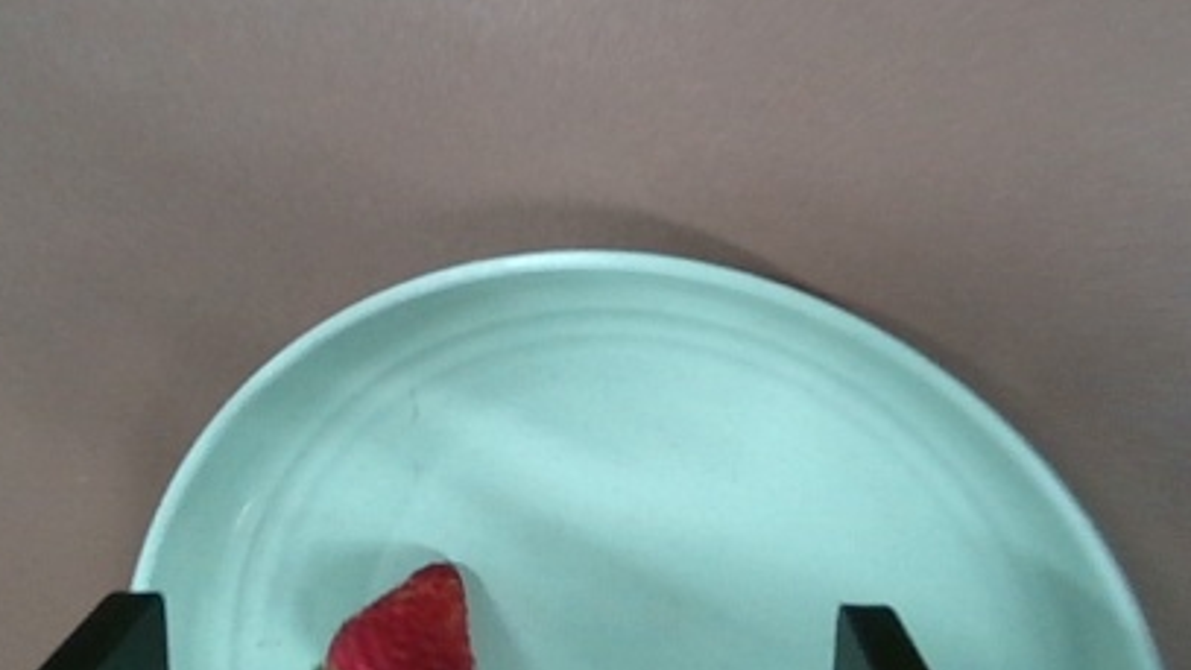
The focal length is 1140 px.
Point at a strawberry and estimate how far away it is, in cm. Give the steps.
Pixel: (405, 656)
Opposite edges: (320, 662), (475, 662)
Size in pixels = 475 - 320 = 155 px
True size ≈ 3.2 cm
Distance from the camera = focal length * true size / size in pixels = 1140 * 3.2 / 155 = 23.5 cm
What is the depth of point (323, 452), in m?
0.23
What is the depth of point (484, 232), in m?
0.23
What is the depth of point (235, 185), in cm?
24.0
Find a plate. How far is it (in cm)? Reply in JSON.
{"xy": [800, 460], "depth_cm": 21.8}
